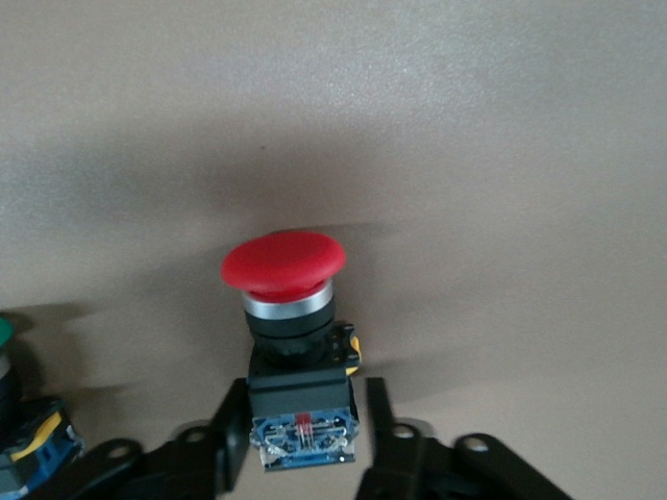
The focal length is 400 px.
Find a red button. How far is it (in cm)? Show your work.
Position in the image: (286, 266)
Endpoints: (222, 267), (342, 267)
Apparent size = 342 - 222 = 120 px
Real size ≈ 3.7 cm
Depth = focal length · real size / apparent size = 400 · 3.7 / 120 = 12.3 cm
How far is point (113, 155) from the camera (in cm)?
12.9
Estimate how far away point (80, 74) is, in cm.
12.1
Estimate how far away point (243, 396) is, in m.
0.143
